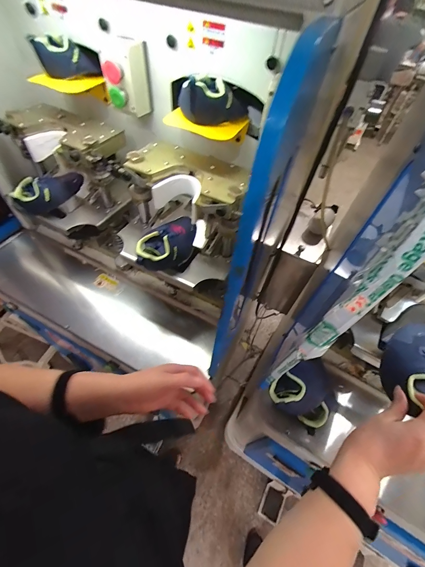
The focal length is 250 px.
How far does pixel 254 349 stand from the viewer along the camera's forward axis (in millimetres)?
1547

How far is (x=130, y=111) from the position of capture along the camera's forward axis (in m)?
0.582

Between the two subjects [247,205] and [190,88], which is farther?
[190,88]

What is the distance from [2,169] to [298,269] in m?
0.954

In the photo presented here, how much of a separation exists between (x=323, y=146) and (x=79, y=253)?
795 millimetres

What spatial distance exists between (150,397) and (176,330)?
391 mm

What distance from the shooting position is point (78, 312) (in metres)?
1.201

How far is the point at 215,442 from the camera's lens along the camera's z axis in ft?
4.047

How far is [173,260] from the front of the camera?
1.871ft

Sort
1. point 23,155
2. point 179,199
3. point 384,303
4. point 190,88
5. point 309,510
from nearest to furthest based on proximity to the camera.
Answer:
point 309,510
point 190,88
point 384,303
point 179,199
point 23,155

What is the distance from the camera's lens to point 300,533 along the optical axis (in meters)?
0.306

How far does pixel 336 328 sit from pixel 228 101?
45.9 centimetres

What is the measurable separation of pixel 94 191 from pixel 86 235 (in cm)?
16.9

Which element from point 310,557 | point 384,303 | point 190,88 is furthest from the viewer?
point 384,303

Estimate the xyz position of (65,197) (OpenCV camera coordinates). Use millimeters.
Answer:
(-411, -239, 706)

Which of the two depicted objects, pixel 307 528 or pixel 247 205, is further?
pixel 307 528

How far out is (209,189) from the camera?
1.688 feet

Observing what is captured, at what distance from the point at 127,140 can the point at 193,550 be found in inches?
59.67

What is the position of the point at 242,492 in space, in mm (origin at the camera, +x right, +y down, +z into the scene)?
(133, 941, 1135)

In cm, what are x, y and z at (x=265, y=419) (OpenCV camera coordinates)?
(12.9, 32.9, 61.2)

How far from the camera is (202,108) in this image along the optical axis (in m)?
0.470

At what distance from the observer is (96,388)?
373 millimetres

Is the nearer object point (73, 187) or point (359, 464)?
point (359, 464)
